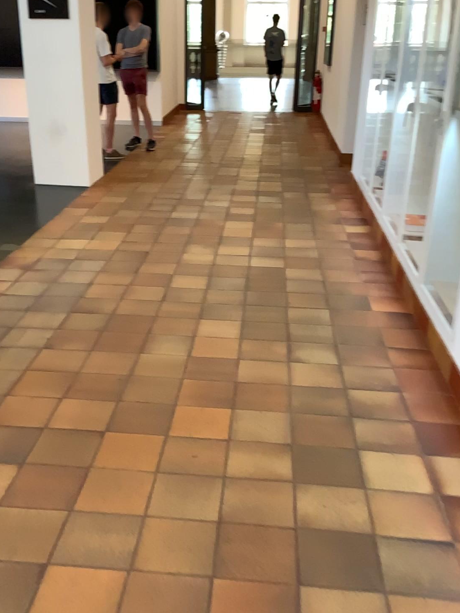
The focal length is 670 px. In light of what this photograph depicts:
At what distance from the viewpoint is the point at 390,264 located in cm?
477

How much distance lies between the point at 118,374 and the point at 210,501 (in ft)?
3.32

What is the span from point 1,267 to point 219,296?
1.58 m

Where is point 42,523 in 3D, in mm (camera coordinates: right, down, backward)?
(-617, 716, -2186)

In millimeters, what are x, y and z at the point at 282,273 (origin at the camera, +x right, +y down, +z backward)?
(354, -219, -4549)

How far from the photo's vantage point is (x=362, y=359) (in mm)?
3417

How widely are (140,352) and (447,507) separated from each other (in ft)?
5.43

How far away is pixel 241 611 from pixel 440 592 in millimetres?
596

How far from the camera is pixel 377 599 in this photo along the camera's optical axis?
6.40 ft

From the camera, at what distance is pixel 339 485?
2.45 m

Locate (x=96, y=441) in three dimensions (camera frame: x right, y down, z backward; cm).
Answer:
(-53, 53, -265)

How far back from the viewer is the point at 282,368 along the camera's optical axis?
10.8 feet

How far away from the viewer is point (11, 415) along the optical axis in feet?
9.14

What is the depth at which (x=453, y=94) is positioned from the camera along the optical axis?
377 cm

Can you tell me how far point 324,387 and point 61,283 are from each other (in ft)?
6.46

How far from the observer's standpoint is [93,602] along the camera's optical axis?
1.89m

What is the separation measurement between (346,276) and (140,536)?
2.76 meters

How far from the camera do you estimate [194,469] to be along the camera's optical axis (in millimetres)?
2502
